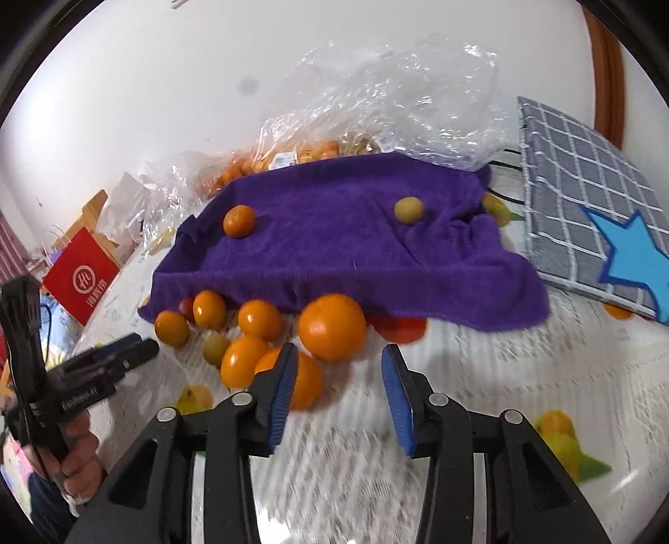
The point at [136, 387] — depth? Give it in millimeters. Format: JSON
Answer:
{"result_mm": 179}
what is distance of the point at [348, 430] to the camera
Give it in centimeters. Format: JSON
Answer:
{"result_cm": 13.3}
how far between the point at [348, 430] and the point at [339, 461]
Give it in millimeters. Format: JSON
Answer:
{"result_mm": 20}
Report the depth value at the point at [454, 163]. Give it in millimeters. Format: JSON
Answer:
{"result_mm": 236}
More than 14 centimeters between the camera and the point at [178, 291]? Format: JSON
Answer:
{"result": true}
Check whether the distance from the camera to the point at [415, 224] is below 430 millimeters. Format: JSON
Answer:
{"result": true}
